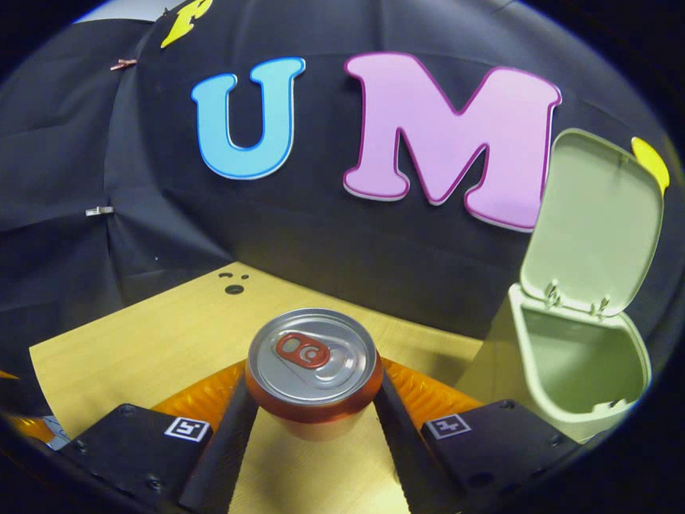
(1) Which of these two is further from the camera: point (151, 214), point (254, 113)? Reply in plain English.
Solution: Point (151, 214) is the farther one.
(2) What distance is point (403, 427) from the camera at? Reply in plain English.
Solution: Roughly 7.7 cm.
(3) How far away from the viewer does the pop can @ (313, 370) sit? Reply in plain English.
Solution: Approximately 10.0 cm.
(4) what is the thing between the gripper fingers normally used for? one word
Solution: Drinking
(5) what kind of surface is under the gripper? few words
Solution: light wood-look tabletop
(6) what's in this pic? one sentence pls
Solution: A gripper is at a drink can with a red tab, with an open pale green bin to the right and big colorful letters on a black fabric backdrop.
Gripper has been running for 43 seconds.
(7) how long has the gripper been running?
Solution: 43 seconds
